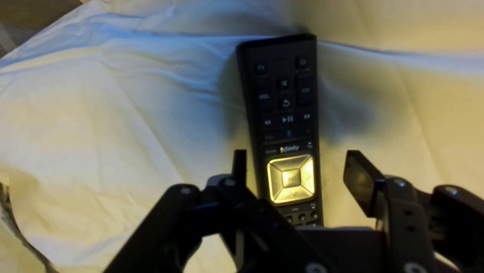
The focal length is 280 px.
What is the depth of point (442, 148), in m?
0.177
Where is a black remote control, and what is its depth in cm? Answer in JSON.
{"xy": [276, 60], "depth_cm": 15.7}
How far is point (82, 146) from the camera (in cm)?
20.2
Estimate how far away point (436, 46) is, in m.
0.163
